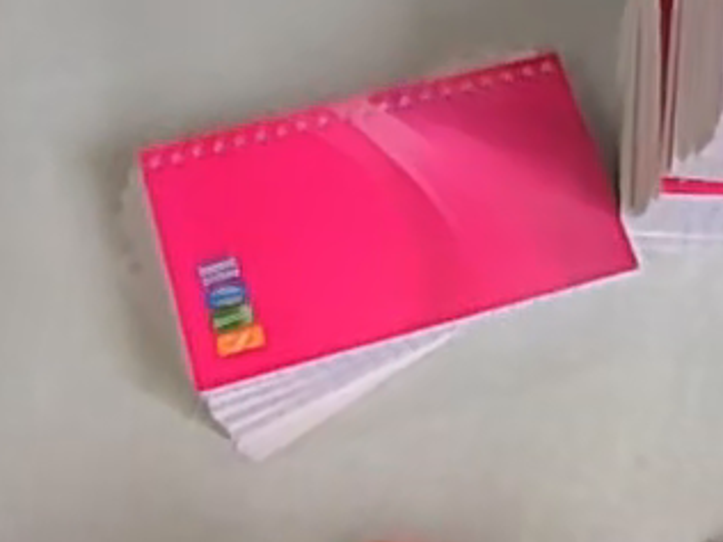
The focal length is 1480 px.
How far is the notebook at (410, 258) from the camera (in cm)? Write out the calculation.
Opposite edges: (172, 315), (606, 166)
Real size ≈ 13.5 cm
Size in the image = √((606 − 172)² + (315 − 166)²) = 459 px
Distance from the camera = focal length × real size ÷ size in the image = 1480 × 13.5 ÷ 459 = 43.5 cm
